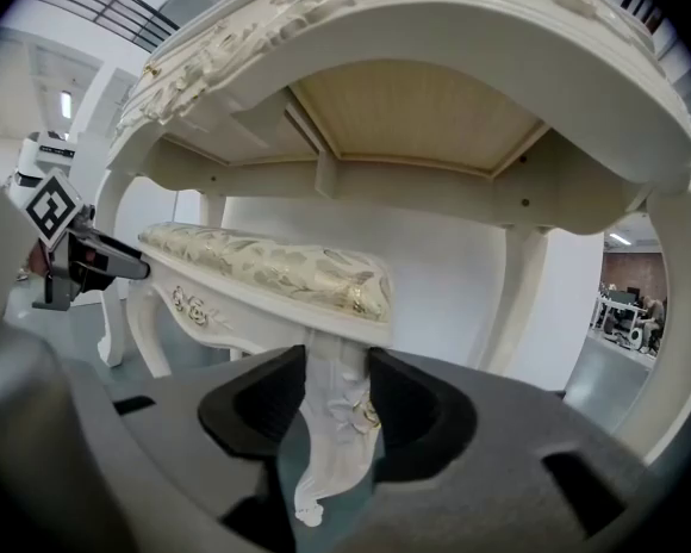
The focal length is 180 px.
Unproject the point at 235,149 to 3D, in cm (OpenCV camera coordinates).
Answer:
(-25.9, -29.6, 32.0)

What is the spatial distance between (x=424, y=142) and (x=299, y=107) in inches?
8.06

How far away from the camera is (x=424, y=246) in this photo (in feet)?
1.37

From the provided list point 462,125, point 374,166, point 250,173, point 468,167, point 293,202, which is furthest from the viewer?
point 293,202

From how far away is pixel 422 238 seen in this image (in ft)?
1.36

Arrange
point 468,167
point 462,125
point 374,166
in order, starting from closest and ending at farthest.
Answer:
1. point 462,125
2. point 468,167
3. point 374,166

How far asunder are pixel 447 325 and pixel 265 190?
1.937 ft

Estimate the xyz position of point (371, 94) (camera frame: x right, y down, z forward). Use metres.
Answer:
(0.034, -0.218, 0.156)

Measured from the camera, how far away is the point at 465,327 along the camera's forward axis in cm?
41.7

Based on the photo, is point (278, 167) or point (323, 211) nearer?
point (278, 167)

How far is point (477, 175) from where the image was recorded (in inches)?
11.31

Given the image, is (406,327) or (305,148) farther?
(406,327)

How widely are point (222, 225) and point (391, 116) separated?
0.67 meters

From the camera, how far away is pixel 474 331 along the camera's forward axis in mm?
410

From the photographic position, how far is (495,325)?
1.121 ft

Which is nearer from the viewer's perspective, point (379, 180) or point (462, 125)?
point (462, 125)

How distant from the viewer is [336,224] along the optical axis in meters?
0.47

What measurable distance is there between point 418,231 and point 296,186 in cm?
31.4

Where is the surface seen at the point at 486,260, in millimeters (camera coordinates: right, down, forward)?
(345, -33, 378)

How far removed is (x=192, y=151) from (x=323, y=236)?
46.8cm

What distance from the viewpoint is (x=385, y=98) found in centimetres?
15.8

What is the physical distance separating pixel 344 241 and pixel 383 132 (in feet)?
0.91

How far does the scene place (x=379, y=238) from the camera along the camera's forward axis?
445mm
